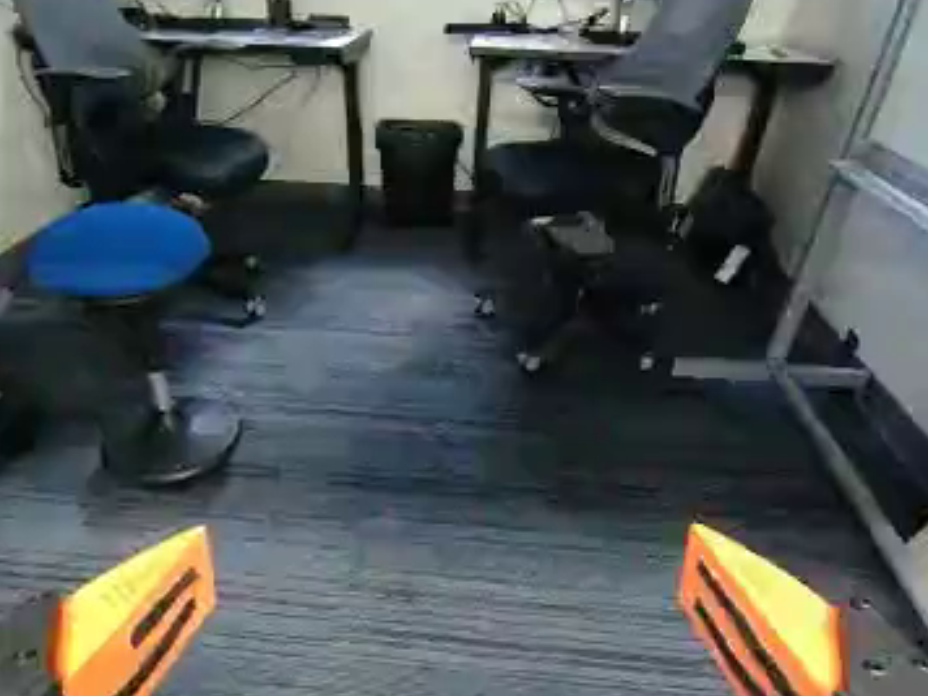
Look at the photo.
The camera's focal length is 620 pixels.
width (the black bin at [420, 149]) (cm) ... 31.7
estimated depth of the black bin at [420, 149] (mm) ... 2600
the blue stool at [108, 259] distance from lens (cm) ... 112.4
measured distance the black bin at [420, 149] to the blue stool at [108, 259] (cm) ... 176.4
